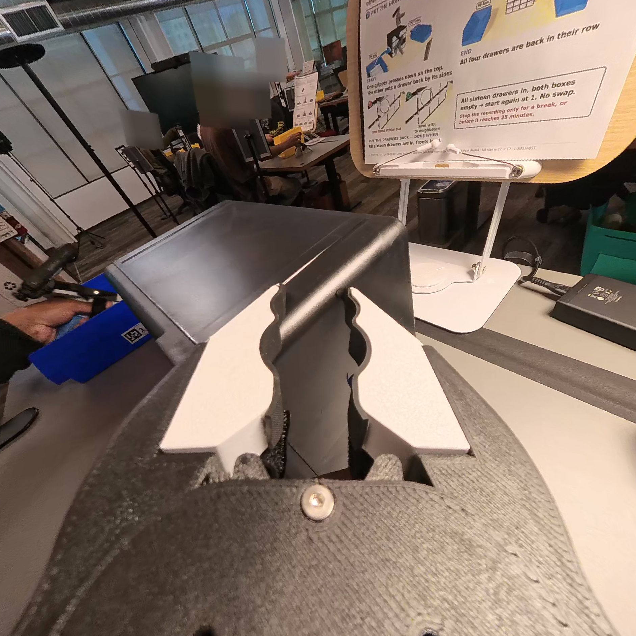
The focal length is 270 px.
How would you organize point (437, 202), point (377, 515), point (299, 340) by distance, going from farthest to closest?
1. point (437, 202)
2. point (299, 340)
3. point (377, 515)

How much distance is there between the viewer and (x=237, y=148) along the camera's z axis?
2.034m

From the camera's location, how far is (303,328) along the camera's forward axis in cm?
13.9

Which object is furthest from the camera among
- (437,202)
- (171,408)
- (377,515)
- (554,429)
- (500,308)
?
(437,202)

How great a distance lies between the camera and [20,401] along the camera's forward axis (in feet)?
1.768

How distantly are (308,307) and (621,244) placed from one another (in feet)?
5.771

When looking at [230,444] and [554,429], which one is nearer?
[230,444]

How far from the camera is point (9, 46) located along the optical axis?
6.694 feet

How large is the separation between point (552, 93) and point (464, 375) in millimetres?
288

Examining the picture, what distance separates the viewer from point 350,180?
138.51 inches

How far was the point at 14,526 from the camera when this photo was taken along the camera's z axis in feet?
1.129

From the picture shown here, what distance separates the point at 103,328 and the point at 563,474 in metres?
0.658

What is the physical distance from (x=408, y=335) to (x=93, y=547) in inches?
3.75

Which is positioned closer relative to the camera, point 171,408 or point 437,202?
point 171,408

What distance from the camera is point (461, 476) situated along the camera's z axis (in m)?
0.059

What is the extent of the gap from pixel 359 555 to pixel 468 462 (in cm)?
3.3

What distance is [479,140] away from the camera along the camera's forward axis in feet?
1.016

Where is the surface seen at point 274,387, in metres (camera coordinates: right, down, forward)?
(-0.013, 0.020, 0.078)

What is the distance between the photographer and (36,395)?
533mm

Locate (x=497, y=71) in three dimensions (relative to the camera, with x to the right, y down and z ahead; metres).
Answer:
(0.181, -0.250, 0.272)

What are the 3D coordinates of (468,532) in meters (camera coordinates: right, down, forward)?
(0.026, 0.037, 0.048)

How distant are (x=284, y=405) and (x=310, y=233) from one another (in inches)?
4.82

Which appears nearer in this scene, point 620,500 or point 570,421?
point 620,500
